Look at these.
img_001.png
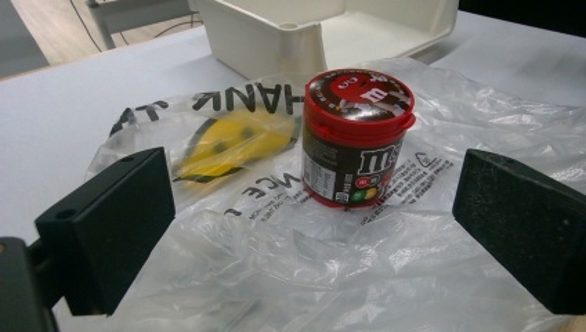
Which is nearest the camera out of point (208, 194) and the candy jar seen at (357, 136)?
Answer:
the candy jar seen at (357, 136)
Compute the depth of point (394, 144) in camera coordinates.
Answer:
about 6.9 inches
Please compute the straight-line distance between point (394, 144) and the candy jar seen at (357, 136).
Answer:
about 1.0 inches
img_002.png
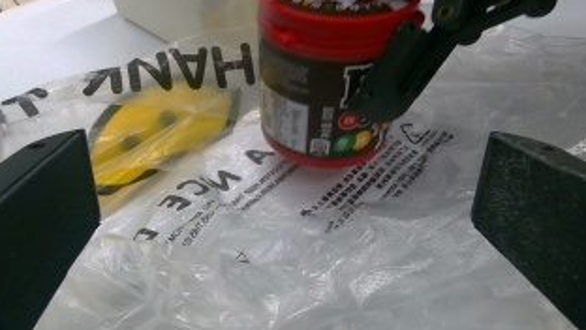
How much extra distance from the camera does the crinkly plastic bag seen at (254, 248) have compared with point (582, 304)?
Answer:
about 4.5 inches
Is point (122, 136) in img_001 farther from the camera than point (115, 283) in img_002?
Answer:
yes
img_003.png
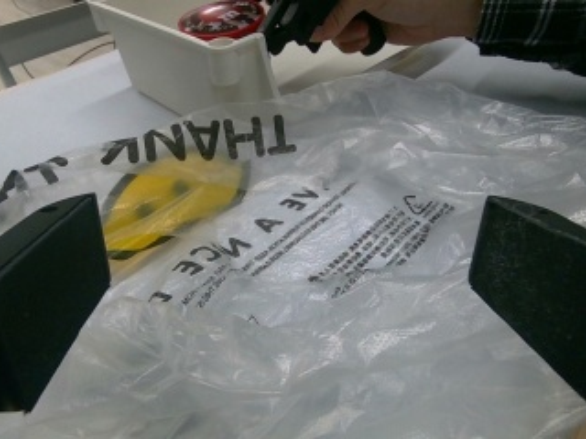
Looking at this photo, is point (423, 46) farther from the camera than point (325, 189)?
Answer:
yes
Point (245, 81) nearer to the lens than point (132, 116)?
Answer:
yes
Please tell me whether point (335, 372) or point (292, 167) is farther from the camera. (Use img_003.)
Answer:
point (292, 167)
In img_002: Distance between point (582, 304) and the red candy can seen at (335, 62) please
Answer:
about 4.2 inches
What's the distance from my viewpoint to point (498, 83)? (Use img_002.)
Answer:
about 10.2 inches
